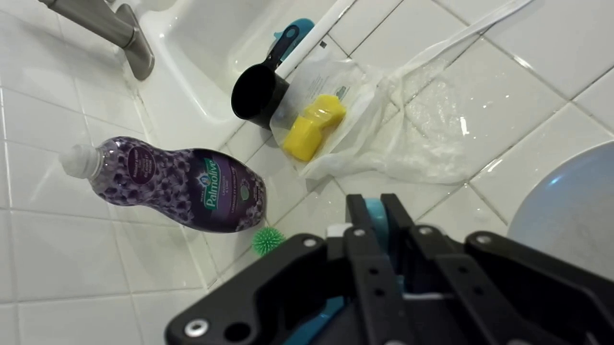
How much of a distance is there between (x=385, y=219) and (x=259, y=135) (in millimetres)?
388

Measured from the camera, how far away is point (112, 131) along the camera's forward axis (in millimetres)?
607

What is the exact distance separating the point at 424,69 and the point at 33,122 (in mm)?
523

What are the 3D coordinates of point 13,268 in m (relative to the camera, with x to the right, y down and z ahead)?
(-0.289, 0.091, 0.345)

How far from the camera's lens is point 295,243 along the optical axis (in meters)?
0.120

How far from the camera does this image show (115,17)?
724mm

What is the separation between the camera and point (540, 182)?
288mm

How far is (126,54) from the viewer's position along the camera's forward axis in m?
0.774

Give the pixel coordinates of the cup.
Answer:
(378, 217)

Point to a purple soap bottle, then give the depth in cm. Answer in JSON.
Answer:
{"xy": [183, 185], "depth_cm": 37.4}

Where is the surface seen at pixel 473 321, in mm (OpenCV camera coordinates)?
(36, 32, 78)

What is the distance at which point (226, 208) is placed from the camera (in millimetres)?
423

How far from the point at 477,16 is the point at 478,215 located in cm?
21.5

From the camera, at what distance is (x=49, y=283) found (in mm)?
360

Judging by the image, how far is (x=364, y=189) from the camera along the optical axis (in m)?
0.411

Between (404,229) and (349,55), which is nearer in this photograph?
(404,229)

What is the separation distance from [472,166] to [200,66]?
0.628m

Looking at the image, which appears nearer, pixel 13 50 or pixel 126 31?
pixel 13 50

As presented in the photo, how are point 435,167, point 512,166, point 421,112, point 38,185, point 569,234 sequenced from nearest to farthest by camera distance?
1. point 569,234
2. point 512,166
3. point 435,167
4. point 421,112
5. point 38,185
